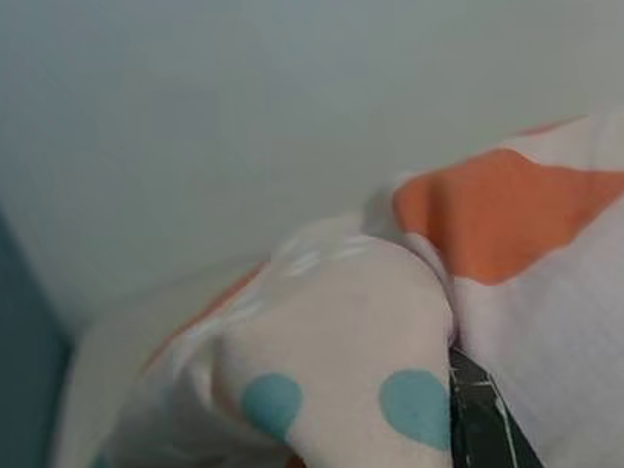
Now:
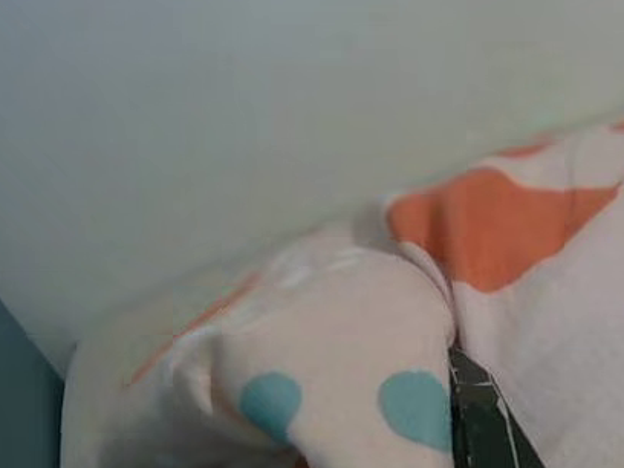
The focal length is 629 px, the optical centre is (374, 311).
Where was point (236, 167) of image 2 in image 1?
[210, 155]
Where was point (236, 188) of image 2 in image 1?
[211, 176]
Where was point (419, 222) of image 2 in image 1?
moved
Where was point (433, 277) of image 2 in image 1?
moved
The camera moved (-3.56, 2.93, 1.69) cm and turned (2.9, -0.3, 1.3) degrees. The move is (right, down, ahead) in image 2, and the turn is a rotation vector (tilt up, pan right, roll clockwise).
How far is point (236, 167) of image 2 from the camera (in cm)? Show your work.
In image 1: (210, 155)
Lens distortion: small
Corrected for the turn = (210, 155) rotated by (-2.9, 0.3, -1.3) degrees = (212, 192)
Disparity in y = 192 − 167 = 25 px
Pixels from centre = 192 − 311 = -119 px
Depth = (focal length × move down − pixels from centre × move ahead) / disparity = (629 × 2.93 − (-119) × 1.69) / 25 = (1842.97 − (-201.11)) / 25 = 2044.08 / 25 = 81.8 cm
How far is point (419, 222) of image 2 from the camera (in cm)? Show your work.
In image 1: it moved, so can't triangulate
Depth by eye ≈ 11.3 cm
